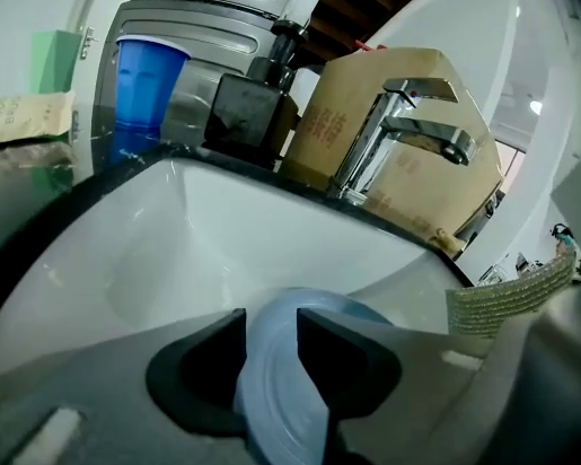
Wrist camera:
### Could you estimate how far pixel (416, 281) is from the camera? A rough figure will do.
roughly 28cm

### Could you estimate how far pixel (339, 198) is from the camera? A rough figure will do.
roughly 18cm

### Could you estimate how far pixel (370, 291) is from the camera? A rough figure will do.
roughly 28cm

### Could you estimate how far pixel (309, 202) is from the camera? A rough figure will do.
roughly 18cm

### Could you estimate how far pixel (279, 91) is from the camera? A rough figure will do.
roughly 11cm

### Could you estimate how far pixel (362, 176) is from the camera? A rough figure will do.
roughly 22cm

